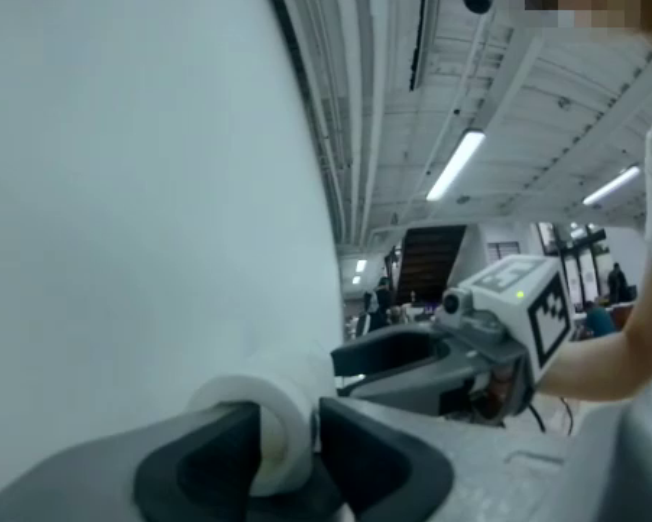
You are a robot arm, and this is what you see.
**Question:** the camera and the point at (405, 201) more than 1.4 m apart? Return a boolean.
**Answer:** True

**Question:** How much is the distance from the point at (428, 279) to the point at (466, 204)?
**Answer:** About 1.88 m

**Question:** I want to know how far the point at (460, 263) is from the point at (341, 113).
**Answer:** About 4.04 m

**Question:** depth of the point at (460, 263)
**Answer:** About 4.41 m

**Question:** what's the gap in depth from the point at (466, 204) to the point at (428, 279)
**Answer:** About 1.35 m

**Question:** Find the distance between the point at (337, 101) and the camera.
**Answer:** About 1.46 m

